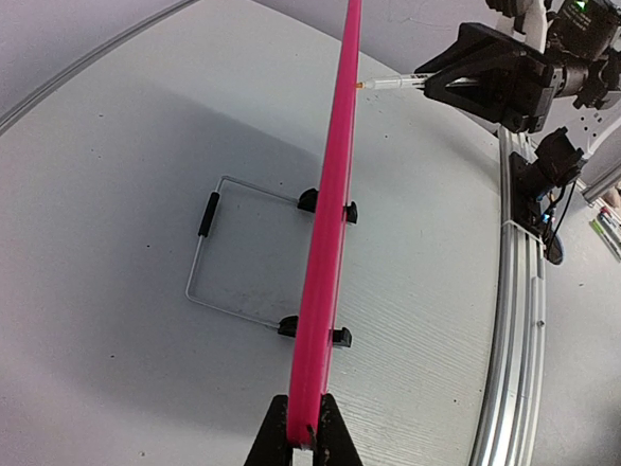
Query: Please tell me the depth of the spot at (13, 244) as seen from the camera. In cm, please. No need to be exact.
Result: 29
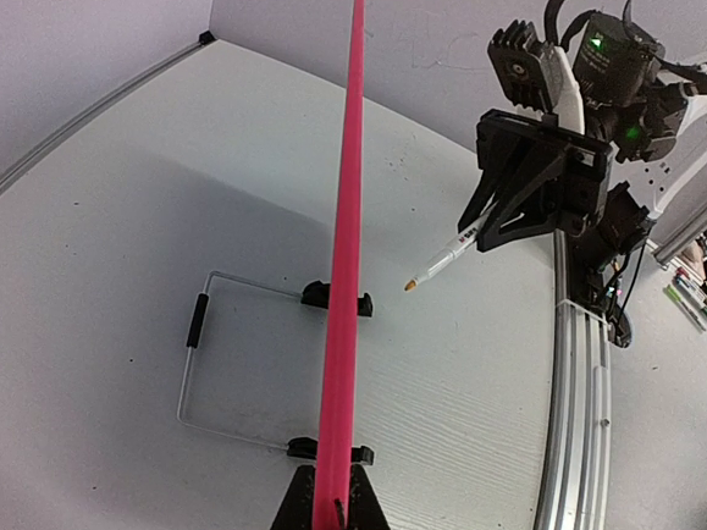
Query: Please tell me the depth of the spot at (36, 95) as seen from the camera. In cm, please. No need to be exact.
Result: 41
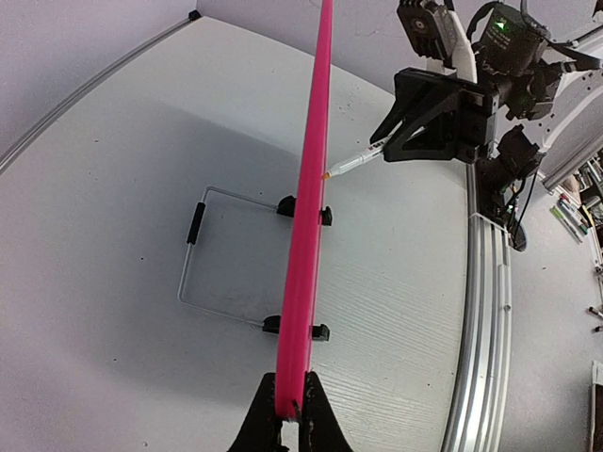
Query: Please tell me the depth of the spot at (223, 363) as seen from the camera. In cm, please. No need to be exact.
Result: 31
